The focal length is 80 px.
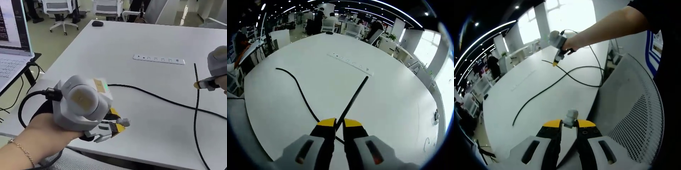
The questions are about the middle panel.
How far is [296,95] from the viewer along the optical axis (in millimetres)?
235

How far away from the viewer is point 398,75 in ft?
1.458

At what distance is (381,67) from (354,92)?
0.328 metres

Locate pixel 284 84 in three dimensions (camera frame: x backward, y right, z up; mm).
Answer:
(-249, -230, 1)

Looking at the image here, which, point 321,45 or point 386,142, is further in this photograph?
point 321,45

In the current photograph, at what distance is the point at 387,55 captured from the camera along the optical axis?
669 millimetres

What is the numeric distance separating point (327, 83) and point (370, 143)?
0.262 meters

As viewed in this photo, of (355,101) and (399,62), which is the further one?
(399,62)

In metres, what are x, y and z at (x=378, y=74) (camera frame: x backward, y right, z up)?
(-0.395, 0.222, 0.064)

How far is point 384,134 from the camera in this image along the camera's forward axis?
18.7cm

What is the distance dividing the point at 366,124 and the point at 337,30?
3.072 metres

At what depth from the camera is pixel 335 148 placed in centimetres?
15.2

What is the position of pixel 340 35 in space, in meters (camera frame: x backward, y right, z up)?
(-0.781, -0.003, 0.600)

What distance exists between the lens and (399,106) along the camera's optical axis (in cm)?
27.4

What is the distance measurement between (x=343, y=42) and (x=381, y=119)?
2.156 feet

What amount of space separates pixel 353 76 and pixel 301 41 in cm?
60.8

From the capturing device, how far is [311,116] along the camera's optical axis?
201 millimetres

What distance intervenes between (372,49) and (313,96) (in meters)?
0.710

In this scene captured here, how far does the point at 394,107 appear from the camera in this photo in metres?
0.264

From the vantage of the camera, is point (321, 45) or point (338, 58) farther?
point (321, 45)

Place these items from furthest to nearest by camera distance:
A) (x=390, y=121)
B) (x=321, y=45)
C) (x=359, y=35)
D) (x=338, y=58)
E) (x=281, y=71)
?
1. (x=359, y=35)
2. (x=321, y=45)
3. (x=338, y=58)
4. (x=281, y=71)
5. (x=390, y=121)

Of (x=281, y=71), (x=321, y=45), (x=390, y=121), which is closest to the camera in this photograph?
(x=390, y=121)

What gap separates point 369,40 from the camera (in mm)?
1028
